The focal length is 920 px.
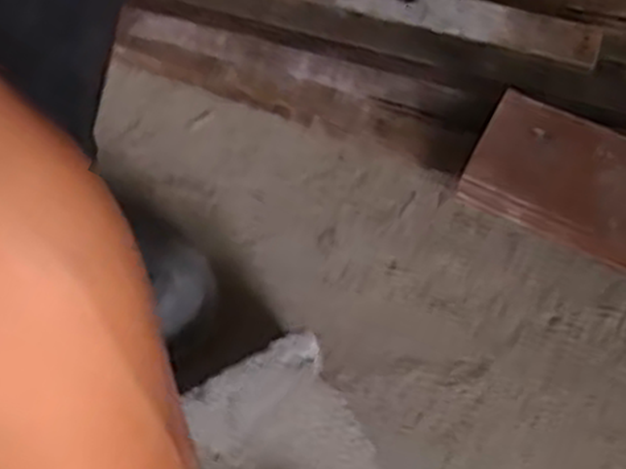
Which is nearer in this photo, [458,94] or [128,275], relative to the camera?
[128,275]

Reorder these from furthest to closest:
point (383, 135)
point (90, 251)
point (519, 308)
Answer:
point (383, 135)
point (519, 308)
point (90, 251)

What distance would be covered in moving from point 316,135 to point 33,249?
1.532 feet

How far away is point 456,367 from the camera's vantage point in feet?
2.002

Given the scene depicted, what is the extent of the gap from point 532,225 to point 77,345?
41.7cm

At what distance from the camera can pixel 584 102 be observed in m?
0.681

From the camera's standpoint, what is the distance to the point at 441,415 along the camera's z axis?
1.957ft

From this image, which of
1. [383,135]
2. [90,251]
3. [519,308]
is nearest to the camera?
[90,251]

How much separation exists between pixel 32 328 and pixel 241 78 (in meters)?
0.491

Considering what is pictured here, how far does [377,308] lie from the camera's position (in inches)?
25.13

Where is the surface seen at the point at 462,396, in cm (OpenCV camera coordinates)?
(9.9, 10.8, 60.2)

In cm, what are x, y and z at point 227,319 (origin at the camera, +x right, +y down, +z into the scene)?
(-5.9, 5.9, 64.4)

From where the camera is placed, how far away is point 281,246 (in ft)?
2.163

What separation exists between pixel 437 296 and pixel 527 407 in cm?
9.8

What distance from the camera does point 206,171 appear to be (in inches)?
27.78

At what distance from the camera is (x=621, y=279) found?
62.1cm

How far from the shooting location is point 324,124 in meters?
0.701

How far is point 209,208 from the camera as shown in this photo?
675 millimetres

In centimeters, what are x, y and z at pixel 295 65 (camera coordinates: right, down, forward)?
(-1.3, -12.7, 69.9)

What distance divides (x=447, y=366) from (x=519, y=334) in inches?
2.18

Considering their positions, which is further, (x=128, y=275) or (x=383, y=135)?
(x=383, y=135)

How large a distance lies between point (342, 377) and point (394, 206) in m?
0.143
